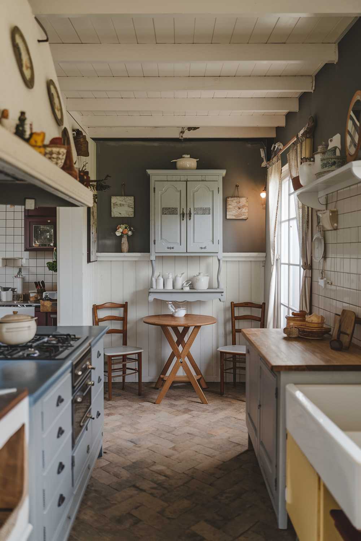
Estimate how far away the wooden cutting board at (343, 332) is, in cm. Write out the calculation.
Edge pixels: (347, 309), (340, 350)
Physical size ≈ 26.0 cm
Size in pixels = √((347 − 340)² + (350 − 309)²) = 42 px
Focal length ≈ 450 px
Distance from the camera = focal length × physical size ÷ size in pixels = 450 × 26.0 ÷ 42 = 278.6 cm
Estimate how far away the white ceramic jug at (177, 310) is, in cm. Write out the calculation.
Edge pixels: (167, 307), (186, 312)
Physical size ≈ 21.4 cm
Size in pixels = √((186 − 167)² + (312 − 307)²) = 20 px
Distance from the camera = focal length × physical size ÷ size in pixels = 450 × 21.4 ÷ 20 = 481.5 cm
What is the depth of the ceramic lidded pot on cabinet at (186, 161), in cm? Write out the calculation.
Edge pixels: (171, 161), (198, 161)
Physical size ≈ 30.1 cm
Size in pixels = 198 − 171 = 27 px
Distance from the camera = focal length × physical size ÷ size in pixels = 450 × 30.1 ÷ 27 = 501.7 cm
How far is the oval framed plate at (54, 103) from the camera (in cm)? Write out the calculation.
Edge pixels: (49, 79), (61, 126)
Physical size ≈ 28.4 cm
Size in pixels = √((61 − 49)² + (126 − 79)²) = 49 px
Distance from the camera = focal length × physical size ÷ size in pixels = 450 × 28.4 ÷ 49 = 260.8 cm
